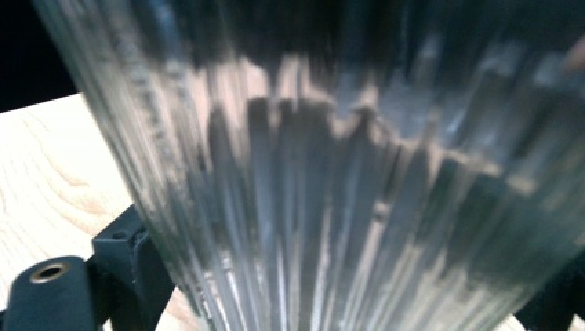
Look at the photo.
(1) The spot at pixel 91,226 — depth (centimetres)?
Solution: 27.1 cm
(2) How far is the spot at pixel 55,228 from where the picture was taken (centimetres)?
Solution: 26.8 cm
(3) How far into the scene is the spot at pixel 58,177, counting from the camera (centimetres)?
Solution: 31.5 cm
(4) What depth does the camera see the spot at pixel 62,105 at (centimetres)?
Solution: 42.1 cm
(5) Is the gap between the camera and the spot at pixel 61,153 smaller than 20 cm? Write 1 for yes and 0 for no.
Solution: 0
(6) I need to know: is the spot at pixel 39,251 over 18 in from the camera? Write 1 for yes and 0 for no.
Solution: 0
